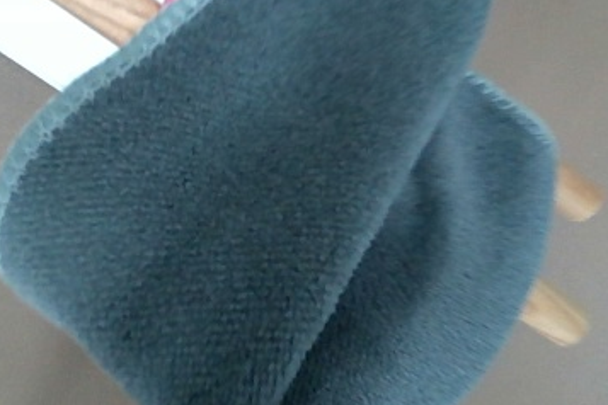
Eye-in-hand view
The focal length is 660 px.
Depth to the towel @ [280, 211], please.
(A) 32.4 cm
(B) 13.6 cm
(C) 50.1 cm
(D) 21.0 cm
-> (B)
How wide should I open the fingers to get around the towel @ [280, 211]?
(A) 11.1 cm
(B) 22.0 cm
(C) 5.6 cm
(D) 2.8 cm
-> (A)
